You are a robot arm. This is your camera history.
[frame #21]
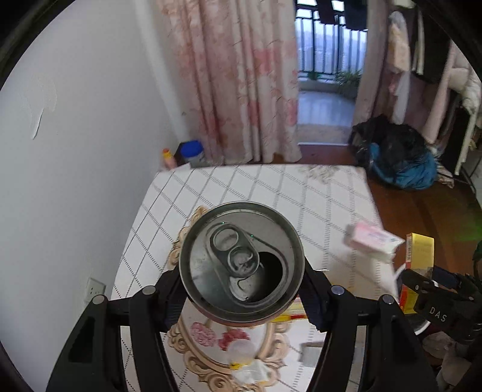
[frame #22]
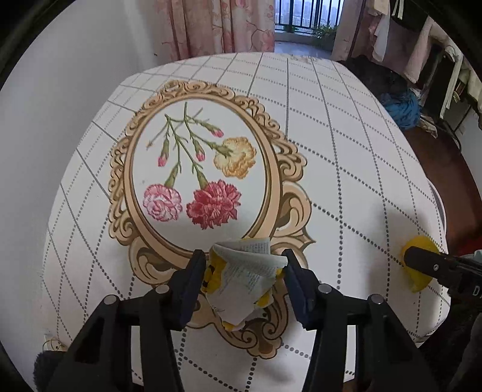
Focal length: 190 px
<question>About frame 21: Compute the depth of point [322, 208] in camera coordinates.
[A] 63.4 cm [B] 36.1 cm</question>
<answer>B</answer>
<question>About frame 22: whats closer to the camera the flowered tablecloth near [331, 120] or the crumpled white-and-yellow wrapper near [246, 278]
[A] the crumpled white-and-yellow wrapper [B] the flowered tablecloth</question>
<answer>A</answer>
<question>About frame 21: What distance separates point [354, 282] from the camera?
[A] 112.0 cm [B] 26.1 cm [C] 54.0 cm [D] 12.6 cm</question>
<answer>B</answer>
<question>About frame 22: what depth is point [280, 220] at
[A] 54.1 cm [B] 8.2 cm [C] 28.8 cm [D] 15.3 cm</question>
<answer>D</answer>
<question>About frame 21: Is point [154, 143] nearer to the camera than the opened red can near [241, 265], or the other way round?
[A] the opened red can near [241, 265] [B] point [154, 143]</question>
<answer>A</answer>
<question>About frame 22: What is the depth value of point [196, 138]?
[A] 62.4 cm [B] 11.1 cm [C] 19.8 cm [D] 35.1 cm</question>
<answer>C</answer>
